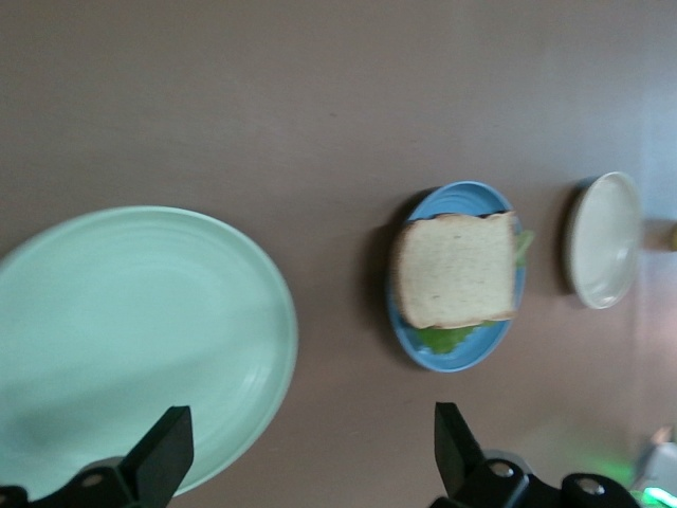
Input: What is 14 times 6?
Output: Eighty-four
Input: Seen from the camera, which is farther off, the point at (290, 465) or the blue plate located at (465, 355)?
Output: The blue plate located at (465, 355).
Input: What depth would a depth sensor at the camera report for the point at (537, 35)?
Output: 493 millimetres.
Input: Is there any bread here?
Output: Yes, there is bread in view.
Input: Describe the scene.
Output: A robot gripper's two black fingers reach in over a plain brownish-grey surface. A large pale green plate sits on the left, a sandwich with lettuce rests on a small blue dish near the middle, and a small white dish is on the right. A green light glows in the lower right corner.
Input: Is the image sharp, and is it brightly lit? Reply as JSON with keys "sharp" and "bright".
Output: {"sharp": false, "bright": false}
